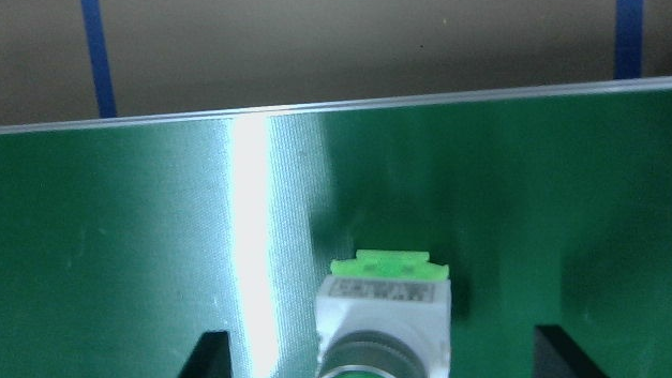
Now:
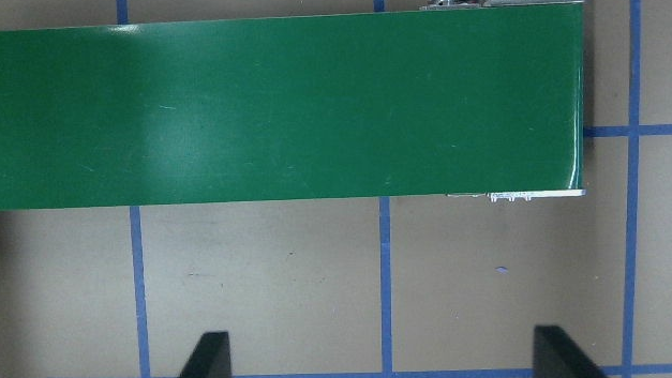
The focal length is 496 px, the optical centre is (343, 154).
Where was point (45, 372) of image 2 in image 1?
out of view
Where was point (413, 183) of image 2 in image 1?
out of view
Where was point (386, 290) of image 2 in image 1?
out of view
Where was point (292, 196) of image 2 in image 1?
out of view
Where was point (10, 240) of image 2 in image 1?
out of view
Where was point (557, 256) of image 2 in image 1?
out of view
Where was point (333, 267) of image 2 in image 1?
out of view
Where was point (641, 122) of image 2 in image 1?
out of view
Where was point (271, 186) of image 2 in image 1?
out of view
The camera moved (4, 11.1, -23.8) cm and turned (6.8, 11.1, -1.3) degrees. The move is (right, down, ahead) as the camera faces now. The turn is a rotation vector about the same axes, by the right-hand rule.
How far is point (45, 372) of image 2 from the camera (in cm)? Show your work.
In image 1: out of view, so can't triangulate
Depth by eye ≈ 49.5 cm
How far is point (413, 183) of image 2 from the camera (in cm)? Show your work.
In image 1: out of view, so can't triangulate
Depth by eye ≈ 40.5 cm
